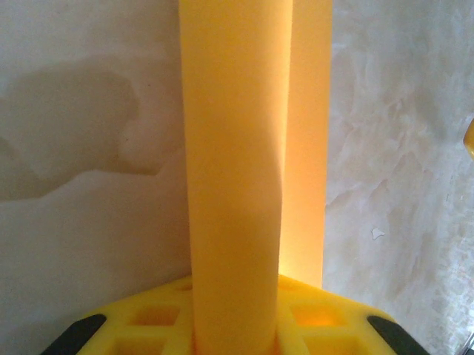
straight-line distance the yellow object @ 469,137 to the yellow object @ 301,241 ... 0.111 m
